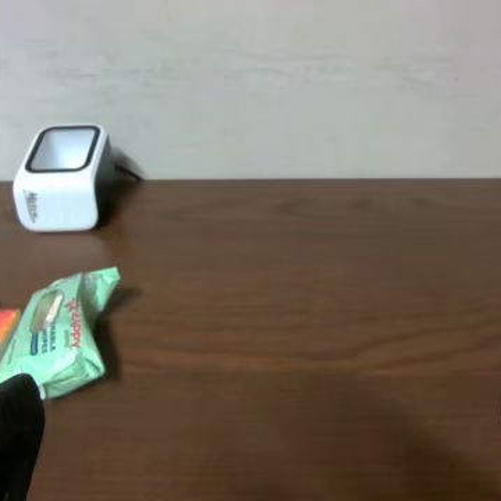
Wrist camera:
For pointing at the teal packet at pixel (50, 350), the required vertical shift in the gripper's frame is down.
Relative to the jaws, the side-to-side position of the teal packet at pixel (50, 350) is 0.140 meters left.
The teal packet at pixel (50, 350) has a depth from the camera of 0.291 meters.
